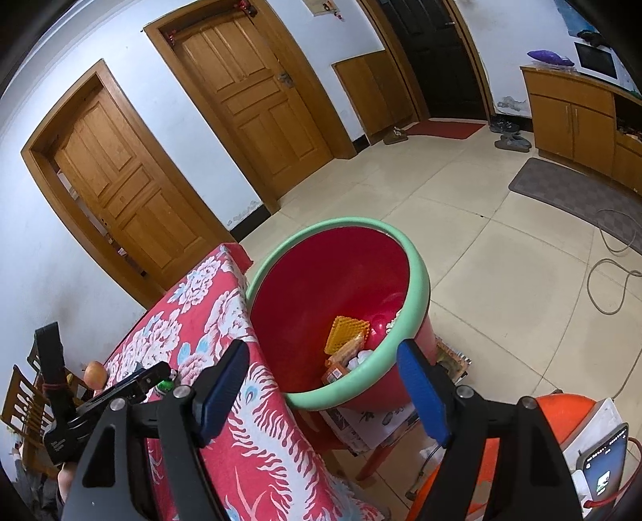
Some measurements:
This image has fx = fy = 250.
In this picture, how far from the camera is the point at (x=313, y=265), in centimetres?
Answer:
The camera is separated from the point at (x=313, y=265) by 38 cm.
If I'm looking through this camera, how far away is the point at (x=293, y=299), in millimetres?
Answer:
The point at (x=293, y=299) sits 395 mm from the camera.
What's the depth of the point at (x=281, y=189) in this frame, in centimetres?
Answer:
The depth of the point at (x=281, y=189) is 210 cm.
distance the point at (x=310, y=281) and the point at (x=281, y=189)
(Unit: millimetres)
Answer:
distance from the point at (x=310, y=281) to the point at (x=281, y=189) is roughly 1917 mm
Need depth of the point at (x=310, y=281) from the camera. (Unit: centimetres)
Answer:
Seen from the camera, the point at (x=310, y=281) lies at a depth of 39 cm.
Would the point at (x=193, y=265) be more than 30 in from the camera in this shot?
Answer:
yes
